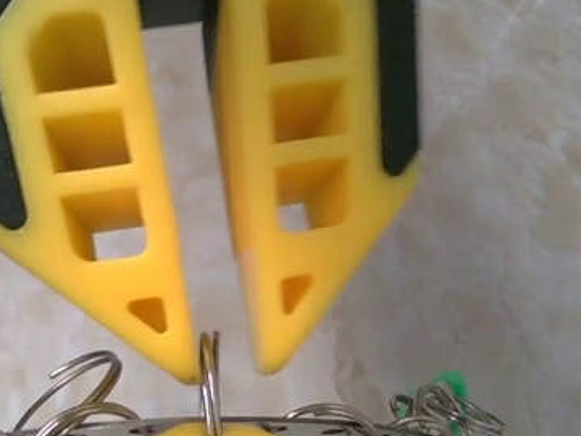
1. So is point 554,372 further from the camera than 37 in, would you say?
no
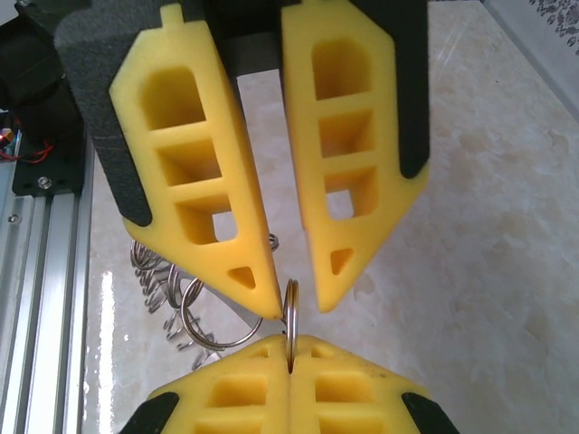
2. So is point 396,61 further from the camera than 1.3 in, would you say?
yes
